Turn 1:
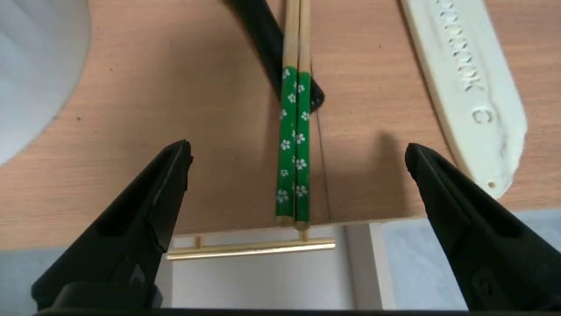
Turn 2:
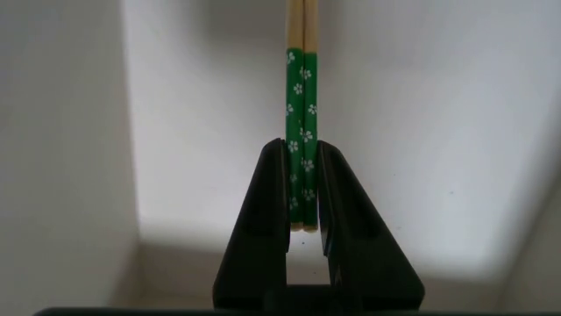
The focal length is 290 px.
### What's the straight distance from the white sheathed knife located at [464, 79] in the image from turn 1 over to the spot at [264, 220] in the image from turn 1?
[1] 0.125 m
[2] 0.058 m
[1] 0.125 m

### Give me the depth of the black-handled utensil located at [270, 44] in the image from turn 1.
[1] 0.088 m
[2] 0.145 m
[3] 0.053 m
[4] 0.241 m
[2] 0.145 m

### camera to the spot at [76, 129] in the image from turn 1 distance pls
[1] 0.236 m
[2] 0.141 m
[2] 0.141 m

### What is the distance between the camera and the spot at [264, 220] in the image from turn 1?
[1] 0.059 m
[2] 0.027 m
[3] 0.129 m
[3] 0.129 m

